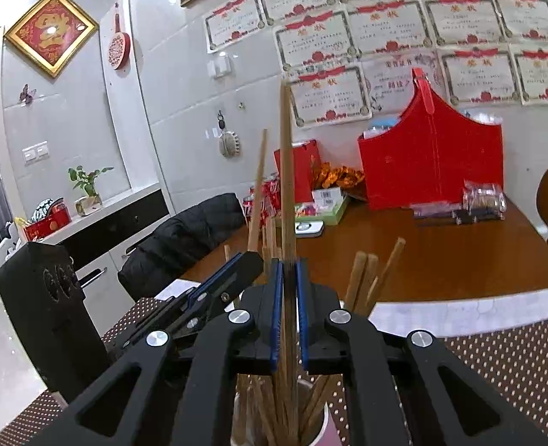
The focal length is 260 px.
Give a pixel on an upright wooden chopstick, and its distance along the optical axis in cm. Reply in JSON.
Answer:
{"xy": [286, 175], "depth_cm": 15.7}

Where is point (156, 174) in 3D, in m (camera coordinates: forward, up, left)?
(1.324, 0.252, 0.648)

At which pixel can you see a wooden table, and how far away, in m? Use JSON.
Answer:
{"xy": [459, 261], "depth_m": 0.391}

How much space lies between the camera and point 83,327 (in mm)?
122

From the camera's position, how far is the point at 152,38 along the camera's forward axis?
0.989 m

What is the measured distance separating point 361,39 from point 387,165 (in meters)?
0.438

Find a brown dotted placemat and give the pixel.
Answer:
[536,367]

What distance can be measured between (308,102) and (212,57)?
466 millimetres

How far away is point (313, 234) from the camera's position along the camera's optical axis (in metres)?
0.655

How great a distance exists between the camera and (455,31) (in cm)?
50.3

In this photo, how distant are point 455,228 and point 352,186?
34.4 centimetres

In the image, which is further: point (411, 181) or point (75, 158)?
point (75, 158)

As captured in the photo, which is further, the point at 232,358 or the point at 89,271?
the point at 89,271

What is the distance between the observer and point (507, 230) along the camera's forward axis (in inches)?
15.71

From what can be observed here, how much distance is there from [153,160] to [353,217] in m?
1.103

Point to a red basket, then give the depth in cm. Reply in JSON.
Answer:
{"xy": [433, 158], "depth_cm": 56.2}

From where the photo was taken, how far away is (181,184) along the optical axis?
4.252ft

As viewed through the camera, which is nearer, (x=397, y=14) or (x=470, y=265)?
(x=470, y=265)

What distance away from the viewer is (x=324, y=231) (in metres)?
0.663

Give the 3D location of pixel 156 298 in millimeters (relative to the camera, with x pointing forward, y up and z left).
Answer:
(534, -173, 264)

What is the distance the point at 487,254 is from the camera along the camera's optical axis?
372 mm
